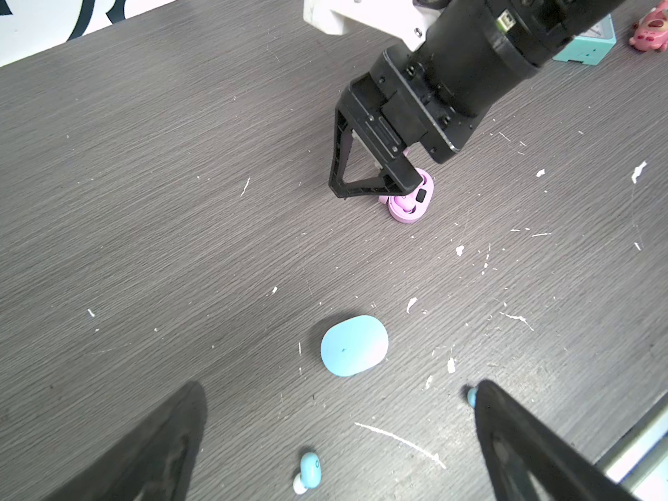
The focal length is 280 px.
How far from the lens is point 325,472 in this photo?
232 millimetres

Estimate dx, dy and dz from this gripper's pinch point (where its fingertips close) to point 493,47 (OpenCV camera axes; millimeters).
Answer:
(80, -143, 41)

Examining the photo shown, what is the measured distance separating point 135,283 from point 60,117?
250mm

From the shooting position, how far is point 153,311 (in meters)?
0.27

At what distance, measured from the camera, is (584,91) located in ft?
1.17

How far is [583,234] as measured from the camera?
295 millimetres

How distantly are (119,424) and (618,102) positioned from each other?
63.8 centimetres

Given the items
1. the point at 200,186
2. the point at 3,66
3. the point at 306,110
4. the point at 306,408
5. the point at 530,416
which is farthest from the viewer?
the point at 3,66

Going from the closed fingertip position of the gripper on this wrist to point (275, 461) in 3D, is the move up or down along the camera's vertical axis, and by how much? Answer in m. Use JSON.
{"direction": "down", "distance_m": 0.114}

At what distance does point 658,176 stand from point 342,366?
410mm

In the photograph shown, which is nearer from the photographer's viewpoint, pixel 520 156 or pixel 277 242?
pixel 277 242

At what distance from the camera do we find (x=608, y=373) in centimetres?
25.4

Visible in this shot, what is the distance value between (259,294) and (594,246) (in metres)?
0.35

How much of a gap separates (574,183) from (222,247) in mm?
394

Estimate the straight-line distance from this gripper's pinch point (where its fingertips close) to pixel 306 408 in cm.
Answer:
17.1

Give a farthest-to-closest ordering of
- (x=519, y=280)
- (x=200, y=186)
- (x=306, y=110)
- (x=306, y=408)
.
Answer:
(x=306, y=110) > (x=200, y=186) > (x=519, y=280) > (x=306, y=408)

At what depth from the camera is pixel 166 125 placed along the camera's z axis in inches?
13.53

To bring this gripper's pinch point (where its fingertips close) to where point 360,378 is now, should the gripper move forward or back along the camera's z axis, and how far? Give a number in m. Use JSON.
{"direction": "forward", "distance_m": 0.157}

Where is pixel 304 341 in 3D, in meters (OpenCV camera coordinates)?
(-0.027, 0.079, 0.263)

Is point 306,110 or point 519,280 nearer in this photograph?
point 519,280

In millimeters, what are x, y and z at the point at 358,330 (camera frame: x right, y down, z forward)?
(21, 63, 240)

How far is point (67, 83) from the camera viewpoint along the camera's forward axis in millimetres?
369

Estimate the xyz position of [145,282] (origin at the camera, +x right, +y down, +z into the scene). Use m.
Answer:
(-0.188, 0.029, 0.281)

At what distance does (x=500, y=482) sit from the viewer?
8.3 cm

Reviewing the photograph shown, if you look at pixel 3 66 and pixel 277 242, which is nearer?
pixel 277 242

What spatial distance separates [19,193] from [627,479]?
642mm

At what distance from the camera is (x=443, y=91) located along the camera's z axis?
163mm
